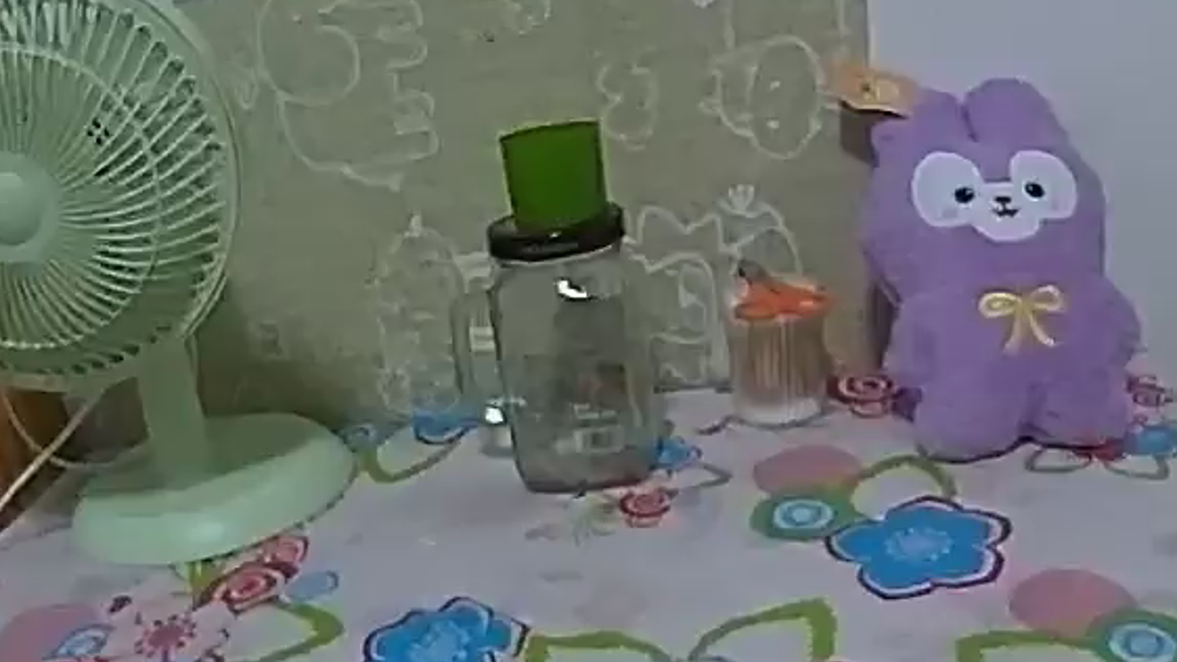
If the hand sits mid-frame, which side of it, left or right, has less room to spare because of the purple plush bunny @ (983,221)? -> Right
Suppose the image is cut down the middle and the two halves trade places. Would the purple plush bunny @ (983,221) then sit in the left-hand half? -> Yes
